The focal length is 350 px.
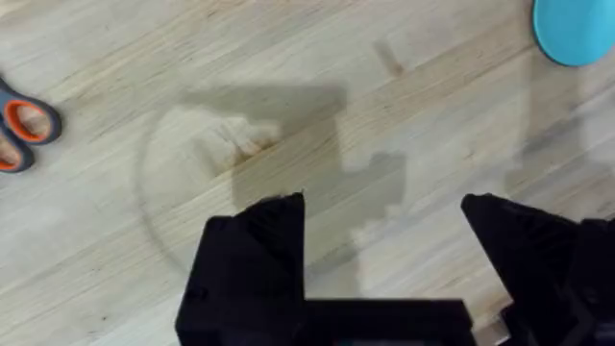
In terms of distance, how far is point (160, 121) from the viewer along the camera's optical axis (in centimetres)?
36.2

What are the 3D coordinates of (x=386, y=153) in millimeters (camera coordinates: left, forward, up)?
(-93, 398, 26)

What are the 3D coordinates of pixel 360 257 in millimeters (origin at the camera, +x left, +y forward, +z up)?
(-65, 407, -94)

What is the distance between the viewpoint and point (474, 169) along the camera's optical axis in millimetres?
414

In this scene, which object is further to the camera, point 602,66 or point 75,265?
point 602,66

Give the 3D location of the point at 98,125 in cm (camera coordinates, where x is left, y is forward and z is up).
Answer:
(20.9, 35.4, 5.2)

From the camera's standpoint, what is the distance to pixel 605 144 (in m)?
0.434

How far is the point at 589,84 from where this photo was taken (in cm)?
42.1

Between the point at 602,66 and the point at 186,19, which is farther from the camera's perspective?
the point at 602,66

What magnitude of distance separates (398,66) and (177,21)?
0.237 m

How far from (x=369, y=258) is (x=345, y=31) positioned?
25.5cm

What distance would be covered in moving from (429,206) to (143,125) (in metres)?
0.328

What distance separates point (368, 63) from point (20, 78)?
0.350 m

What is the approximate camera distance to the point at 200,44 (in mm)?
358

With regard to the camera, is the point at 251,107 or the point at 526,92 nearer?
the point at 251,107

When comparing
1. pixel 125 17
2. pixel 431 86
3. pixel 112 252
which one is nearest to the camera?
pixel 125 17

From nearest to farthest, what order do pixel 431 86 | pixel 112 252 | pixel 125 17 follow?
pixel 125 17 → pixel 112 252 → pixel 431 86

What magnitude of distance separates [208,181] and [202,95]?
90 millimetres

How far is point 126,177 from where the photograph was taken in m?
0.363

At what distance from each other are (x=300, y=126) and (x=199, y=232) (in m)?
0.159

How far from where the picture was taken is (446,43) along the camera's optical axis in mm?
392

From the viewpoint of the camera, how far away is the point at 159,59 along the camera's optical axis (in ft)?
1.164

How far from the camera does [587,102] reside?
42.4 centimetres
